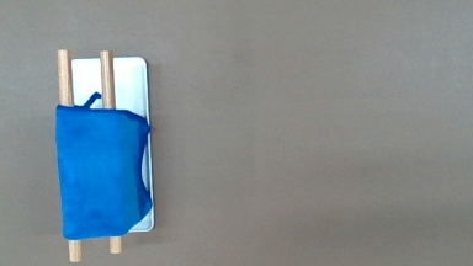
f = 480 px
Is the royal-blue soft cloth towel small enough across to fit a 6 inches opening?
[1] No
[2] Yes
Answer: [2] Yes
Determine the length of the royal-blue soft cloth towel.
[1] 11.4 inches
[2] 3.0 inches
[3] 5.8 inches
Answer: [3] 5.8 inches
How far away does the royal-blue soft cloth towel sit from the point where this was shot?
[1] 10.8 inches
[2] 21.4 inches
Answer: [2] 21.4 inches
